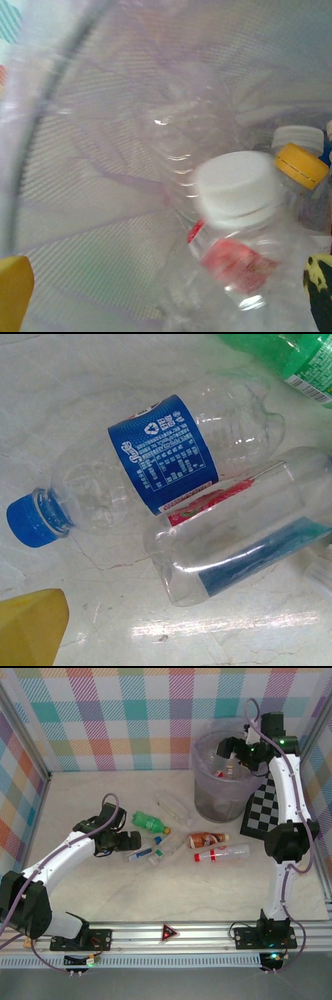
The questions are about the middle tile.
Checking alignment with the green bottle at (330,362): does the arm go left or right? Answer: right
Checking alignment with the blue-label bottle at (161,455): does the arm go left or right? Answer: left
How far ahead of the fingertips, along the approach axis, is the blue-label bottle at (161,455)? Answer: approximately 6.0 centimeters
Determine if the end effector, advanced 8 centimeters along its pointing direction, would still be short of the green bottle at (330,362). Answer: yes
